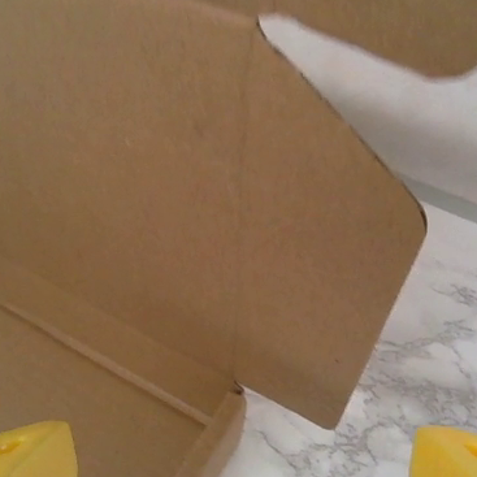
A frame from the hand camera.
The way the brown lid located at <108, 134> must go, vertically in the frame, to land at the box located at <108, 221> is down.
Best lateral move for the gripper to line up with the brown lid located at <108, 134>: left.
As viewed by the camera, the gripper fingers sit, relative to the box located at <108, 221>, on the right.
